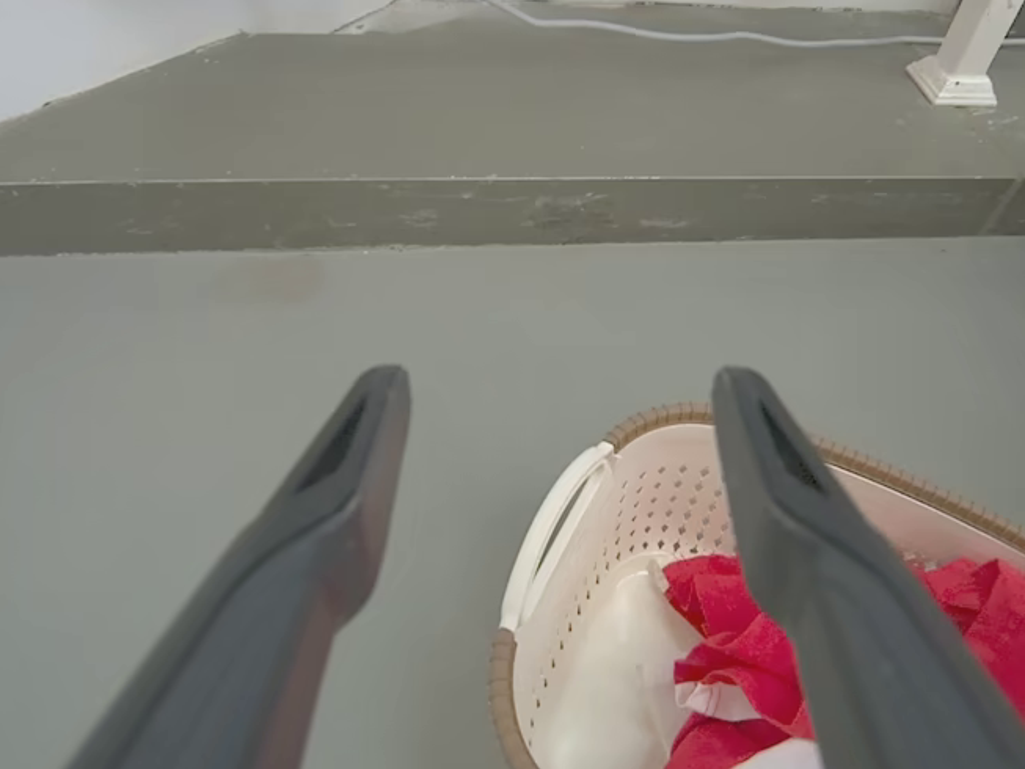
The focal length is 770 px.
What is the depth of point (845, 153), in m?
0.715
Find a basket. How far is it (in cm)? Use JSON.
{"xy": [636, 512], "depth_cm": 46.6}
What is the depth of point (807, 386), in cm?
62.0
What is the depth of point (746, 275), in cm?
70.0
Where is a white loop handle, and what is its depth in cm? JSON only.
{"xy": [539, 540], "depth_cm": 35.8}
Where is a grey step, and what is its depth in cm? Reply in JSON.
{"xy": [476, 127], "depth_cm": 70.1}
